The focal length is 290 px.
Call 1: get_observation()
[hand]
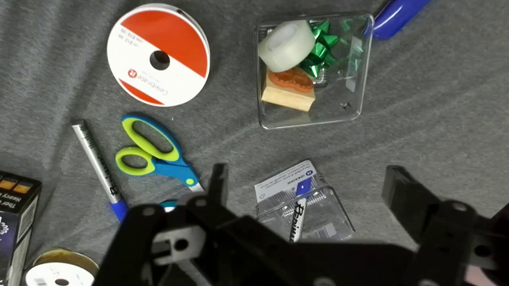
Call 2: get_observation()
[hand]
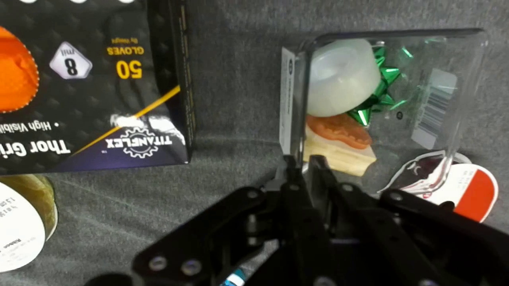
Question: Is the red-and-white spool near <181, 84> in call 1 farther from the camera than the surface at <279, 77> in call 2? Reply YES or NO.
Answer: YES

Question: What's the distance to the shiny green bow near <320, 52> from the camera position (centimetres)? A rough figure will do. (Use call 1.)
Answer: ~30 centimetres

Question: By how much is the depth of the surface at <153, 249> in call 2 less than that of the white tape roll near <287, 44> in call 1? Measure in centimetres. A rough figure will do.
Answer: 17 centimetres

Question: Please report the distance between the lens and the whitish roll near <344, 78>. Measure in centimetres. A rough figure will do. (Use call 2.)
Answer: ~19 centimetres

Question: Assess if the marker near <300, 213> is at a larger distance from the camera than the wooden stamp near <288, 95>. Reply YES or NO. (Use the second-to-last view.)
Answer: YES

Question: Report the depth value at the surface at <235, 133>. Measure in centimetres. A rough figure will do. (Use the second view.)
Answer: ~24 centimetres

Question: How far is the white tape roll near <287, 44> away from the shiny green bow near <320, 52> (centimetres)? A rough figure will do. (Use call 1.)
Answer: ~6 centimetres

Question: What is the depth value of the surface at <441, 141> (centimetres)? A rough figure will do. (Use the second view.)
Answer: ~27 centimetres

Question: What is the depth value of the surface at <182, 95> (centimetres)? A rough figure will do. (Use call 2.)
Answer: ~17 centimetres

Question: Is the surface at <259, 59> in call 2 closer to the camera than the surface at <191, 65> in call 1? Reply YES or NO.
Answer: YES

